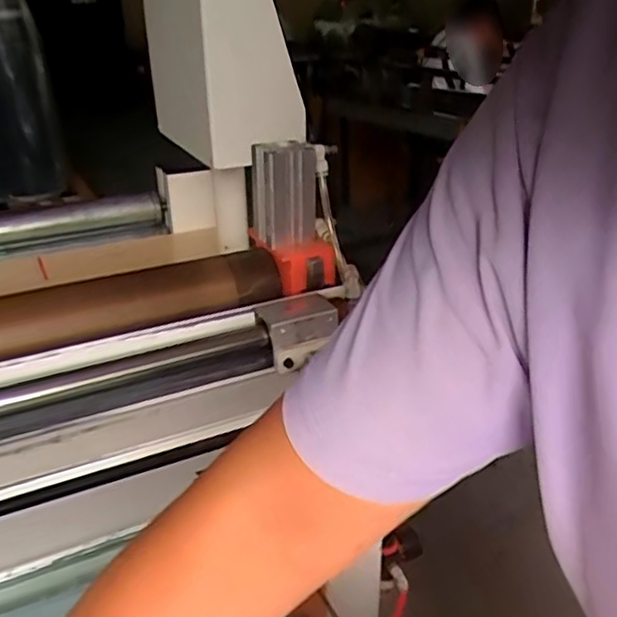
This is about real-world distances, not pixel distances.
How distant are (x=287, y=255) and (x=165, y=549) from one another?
16.16 inches

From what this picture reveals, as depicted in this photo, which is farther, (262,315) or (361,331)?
(262,315)

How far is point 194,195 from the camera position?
1141mm

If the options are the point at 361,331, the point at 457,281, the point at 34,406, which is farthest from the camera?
the point at 34,406

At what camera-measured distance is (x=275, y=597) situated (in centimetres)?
32.5

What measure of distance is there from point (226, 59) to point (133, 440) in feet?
1.563

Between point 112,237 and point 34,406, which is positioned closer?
point 34,406

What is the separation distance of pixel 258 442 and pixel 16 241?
2.855 feet

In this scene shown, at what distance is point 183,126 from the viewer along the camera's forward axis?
1.145 metres

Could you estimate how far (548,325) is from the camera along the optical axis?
0.215m

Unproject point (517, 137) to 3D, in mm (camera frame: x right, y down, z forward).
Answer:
(70, -58, 216)

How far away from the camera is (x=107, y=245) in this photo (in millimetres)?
1109

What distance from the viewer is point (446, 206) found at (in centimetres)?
24.8

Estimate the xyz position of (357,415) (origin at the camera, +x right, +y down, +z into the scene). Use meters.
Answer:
(0.021, 0.044, 0.268)

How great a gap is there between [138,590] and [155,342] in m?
0.310

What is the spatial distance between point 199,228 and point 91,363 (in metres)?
0.635

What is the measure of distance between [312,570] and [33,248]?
0.894 m

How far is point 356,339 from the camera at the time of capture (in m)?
0.280

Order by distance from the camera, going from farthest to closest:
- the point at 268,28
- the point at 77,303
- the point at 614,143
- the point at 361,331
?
1. the point at 268,28
2. the point at 77,303
3. the point at 361,331
4. the point at 614,143

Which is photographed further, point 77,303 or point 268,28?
point 268,28

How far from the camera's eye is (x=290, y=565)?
320 millimetres

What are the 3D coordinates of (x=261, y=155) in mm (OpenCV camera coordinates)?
(-49, -161, 674)

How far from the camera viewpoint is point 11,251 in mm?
1040
